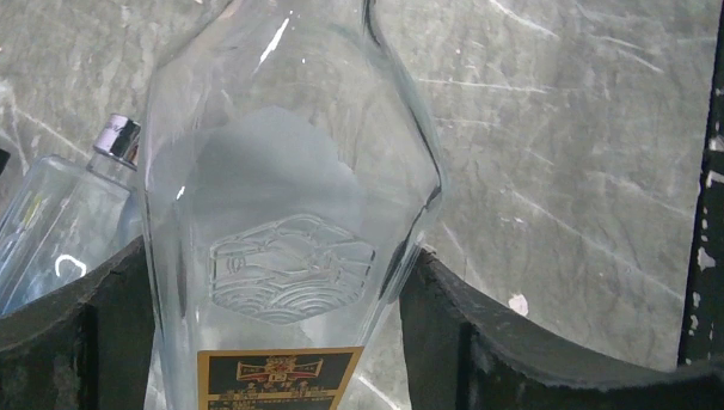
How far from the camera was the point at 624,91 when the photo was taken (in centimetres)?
28.9

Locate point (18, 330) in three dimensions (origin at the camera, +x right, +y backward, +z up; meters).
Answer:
(-0.055, -0.077, -0.020)

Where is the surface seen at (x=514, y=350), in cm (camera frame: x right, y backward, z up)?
(2.2, -7.7, -2.1)

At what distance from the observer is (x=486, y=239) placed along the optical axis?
0.915ft

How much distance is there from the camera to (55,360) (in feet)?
0.236

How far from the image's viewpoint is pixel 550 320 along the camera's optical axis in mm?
267

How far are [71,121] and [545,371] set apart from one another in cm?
34.3

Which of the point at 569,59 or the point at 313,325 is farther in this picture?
the point at 569,59

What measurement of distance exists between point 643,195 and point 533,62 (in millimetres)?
91

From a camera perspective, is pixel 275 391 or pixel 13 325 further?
pixel 275 391

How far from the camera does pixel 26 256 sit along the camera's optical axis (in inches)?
9.10

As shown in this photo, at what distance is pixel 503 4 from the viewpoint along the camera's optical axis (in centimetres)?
30.8

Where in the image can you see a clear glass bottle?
(281, 202)

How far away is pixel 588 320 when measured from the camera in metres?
0.266

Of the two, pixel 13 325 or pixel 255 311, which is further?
pixel 255 311

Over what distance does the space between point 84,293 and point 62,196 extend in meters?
0.168

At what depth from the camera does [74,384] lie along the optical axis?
78mm

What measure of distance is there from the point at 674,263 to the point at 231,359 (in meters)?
0.232
